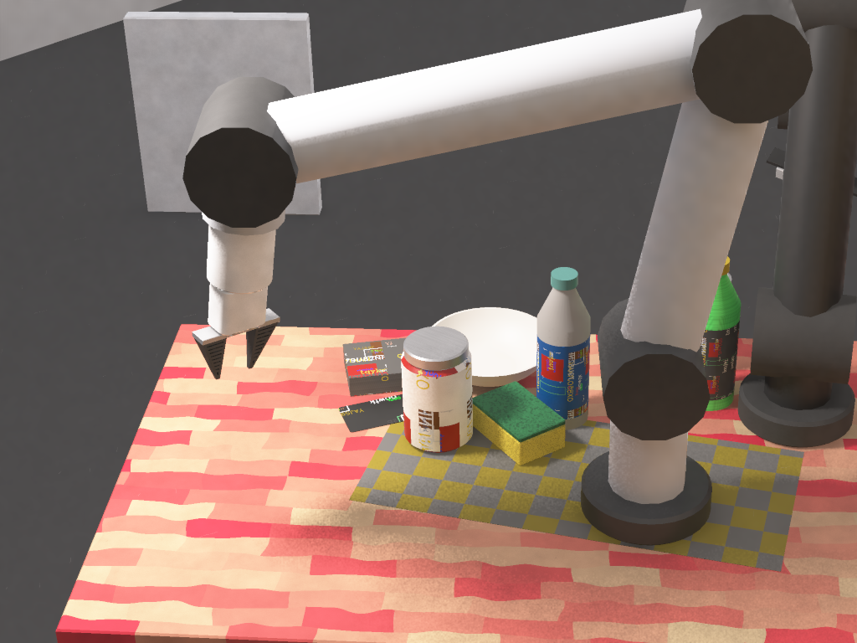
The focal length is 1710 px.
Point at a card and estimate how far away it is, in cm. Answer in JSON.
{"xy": [373, 414], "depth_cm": 200.9}
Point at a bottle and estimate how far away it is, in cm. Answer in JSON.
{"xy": [564, 350], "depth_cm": 191.4}
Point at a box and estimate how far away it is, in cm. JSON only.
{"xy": [373, 367], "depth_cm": 204.6}
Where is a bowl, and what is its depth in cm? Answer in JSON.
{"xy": [497, 343], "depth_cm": 212.1}
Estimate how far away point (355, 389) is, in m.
2.038
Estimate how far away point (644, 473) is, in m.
1.773
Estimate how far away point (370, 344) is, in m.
2.090
